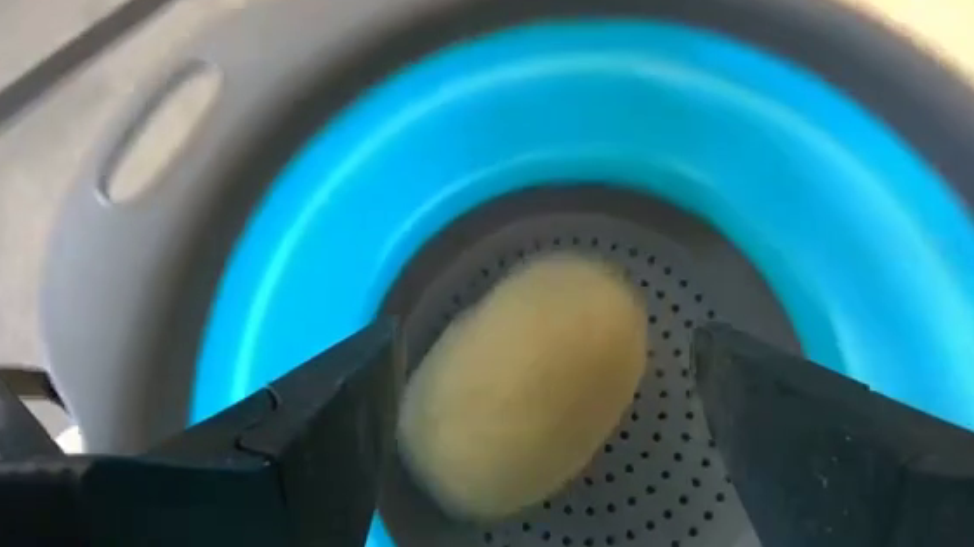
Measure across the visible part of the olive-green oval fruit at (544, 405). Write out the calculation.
Actual size ≈ 6.0 cm
Endpoints: (461, 313), (593, 458)
Size in the image = √((593 − 461)² + (458 − 313)²) = 196 px
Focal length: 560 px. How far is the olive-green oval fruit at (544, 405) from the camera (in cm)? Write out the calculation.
Distance = focal length × actual size ÷ size in the image = 560 × 6.0 ÷ 196 = 17.1 cm
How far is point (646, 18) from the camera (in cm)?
13.8
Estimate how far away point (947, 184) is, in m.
0.128
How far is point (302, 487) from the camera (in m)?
0.064
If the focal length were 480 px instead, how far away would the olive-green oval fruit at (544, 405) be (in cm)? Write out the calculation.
Distance = focal length × actual size ÷ size in the image = 480 × 6.0 ÷ 196 = 14.7 cm
